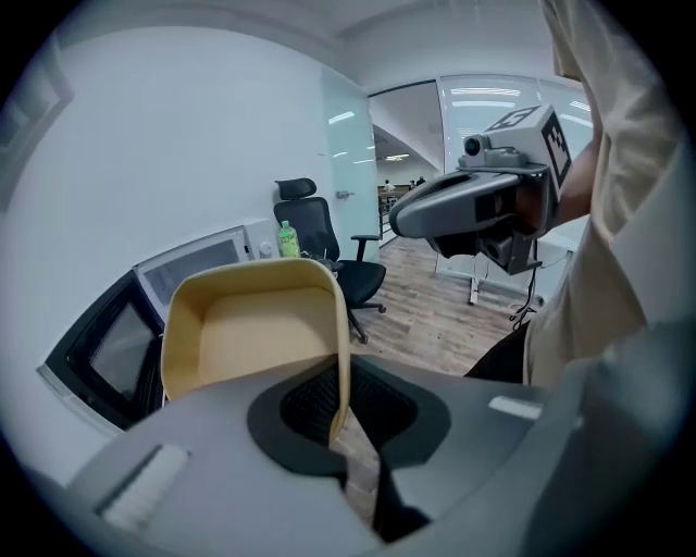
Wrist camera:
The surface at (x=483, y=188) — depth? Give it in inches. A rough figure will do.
3in
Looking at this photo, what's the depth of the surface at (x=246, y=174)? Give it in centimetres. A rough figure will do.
89cm
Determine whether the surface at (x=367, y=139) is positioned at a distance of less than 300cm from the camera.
yes
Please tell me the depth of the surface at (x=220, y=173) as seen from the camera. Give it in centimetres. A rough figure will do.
75cm
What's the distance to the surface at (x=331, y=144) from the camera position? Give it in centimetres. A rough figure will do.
134cm
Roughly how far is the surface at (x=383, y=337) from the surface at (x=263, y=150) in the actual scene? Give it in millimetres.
1647mm
